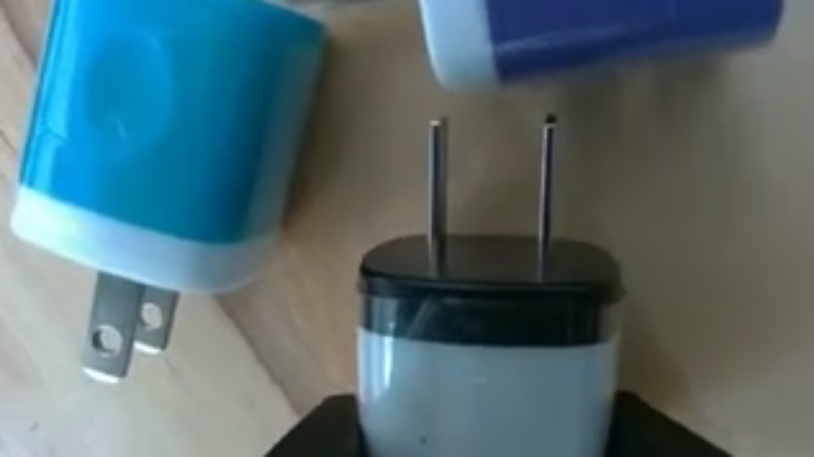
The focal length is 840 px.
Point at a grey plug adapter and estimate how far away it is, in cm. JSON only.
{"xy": [491, 322], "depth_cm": 8.1}
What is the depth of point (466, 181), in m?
0.107
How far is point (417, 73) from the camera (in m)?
0.106
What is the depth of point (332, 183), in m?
0.112
